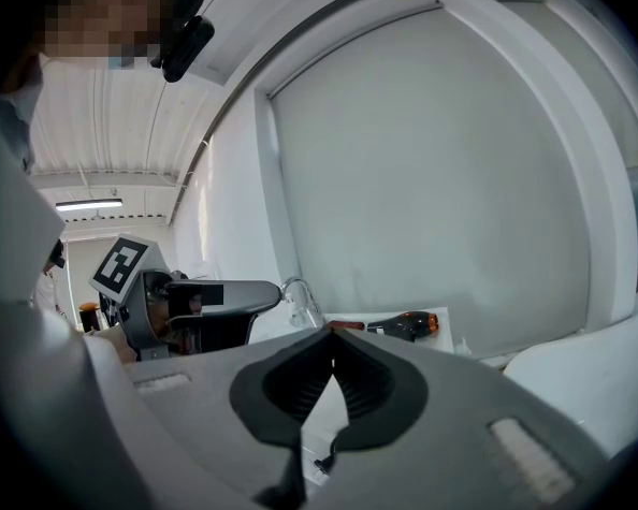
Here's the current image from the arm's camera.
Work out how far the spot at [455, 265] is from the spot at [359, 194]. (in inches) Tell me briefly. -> I'd say 22.0 in.
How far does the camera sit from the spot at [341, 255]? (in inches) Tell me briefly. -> 34.3 in.
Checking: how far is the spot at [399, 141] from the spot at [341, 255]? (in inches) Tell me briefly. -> I'd say 25.7 in.
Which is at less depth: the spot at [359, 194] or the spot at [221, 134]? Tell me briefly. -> Going with the spot at [359, 194].
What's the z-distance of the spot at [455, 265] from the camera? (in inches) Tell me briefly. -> It's roughly 21.6 in from the lens.
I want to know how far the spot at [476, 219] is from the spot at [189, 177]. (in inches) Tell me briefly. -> I get 132.9 in.
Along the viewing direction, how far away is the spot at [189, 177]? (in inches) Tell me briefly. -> I'd estimate 83.1 in.
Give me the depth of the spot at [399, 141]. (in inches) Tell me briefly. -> Roughly 24.6 in from the viewpoint.
